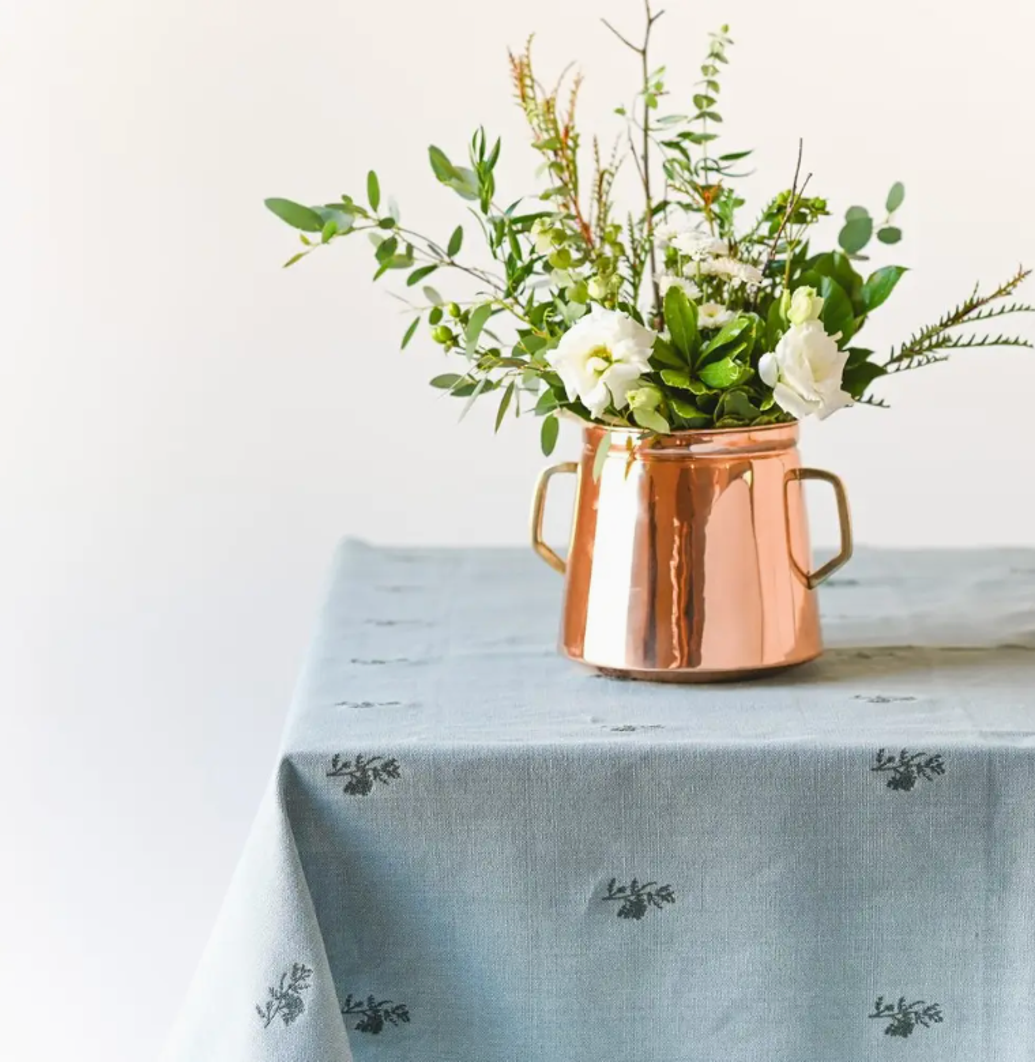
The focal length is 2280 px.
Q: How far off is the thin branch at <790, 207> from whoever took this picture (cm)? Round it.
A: 153 centimeters
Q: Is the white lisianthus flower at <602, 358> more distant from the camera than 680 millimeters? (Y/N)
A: Y
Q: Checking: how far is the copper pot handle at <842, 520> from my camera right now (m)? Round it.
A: 1.64 meters
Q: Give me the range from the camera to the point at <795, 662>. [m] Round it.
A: 1.58 meters
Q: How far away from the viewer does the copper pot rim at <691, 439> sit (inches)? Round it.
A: 61 inches
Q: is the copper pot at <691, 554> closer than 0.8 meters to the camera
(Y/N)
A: N
